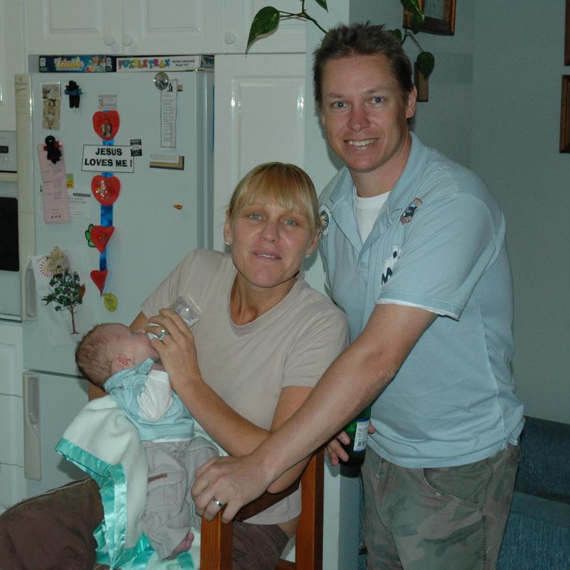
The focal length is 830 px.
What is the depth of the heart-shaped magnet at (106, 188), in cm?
307.6
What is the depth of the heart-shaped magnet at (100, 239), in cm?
309.6
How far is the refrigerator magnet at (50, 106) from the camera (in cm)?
314.5
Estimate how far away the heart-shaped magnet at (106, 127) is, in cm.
303.9
